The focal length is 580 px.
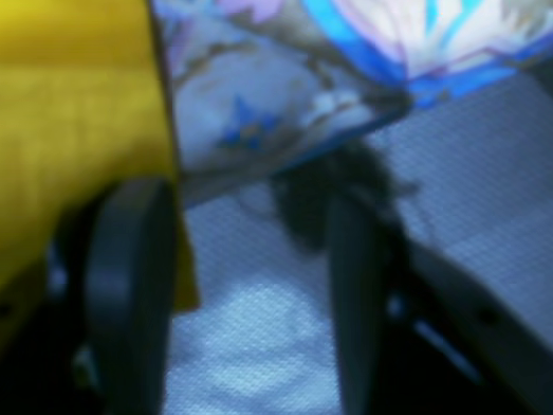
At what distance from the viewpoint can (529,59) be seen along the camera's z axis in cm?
13.8

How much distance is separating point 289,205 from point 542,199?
15.16 inches

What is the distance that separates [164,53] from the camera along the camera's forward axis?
112 millimetres

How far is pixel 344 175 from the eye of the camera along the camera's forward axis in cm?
87.3

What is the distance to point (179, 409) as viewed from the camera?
830 mm

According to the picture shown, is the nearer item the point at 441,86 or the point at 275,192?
the point at 441,86

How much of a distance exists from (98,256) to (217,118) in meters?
0.042

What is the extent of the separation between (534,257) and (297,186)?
1.235 ft

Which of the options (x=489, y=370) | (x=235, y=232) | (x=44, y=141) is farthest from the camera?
(x=235, y=232)

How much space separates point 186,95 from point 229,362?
30.45 inches

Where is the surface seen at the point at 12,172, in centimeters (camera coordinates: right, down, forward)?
(-4.9, -0.6, 10.5)

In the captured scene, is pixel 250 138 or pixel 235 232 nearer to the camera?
pixel 250 138

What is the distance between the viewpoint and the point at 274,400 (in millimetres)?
846

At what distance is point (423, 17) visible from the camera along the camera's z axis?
118mm

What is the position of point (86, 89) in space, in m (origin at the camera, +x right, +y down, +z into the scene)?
(-0.035, -0.021, 0.106)

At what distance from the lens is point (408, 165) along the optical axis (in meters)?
0.885

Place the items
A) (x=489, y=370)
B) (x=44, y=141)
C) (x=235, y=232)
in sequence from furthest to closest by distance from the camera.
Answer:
(x=235, y=232)
(x=44, y=141)
(x=489, y=370)

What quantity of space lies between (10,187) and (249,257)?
0.752 metres

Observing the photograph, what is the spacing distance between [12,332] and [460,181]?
2.873 feet

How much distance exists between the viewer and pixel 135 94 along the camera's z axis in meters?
0.107

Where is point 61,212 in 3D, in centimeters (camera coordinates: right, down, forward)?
(-4.1, 0.1, 10.8)

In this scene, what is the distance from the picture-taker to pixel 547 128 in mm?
910

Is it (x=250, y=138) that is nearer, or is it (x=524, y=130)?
(x=250, y=138)
